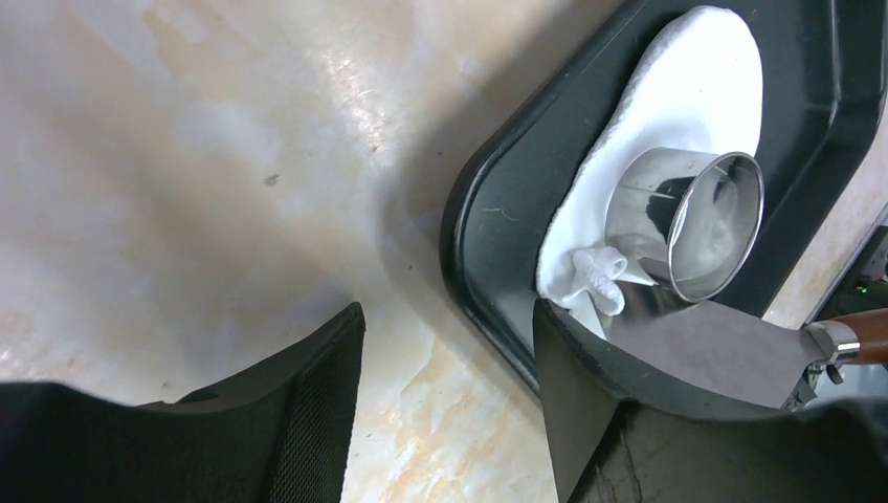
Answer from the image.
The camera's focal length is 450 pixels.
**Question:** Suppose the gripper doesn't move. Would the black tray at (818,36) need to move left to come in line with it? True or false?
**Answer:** True

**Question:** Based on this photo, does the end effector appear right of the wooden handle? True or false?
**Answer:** False

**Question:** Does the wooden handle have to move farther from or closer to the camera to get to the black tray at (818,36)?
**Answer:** Farther

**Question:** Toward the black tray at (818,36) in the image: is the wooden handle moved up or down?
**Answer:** Up

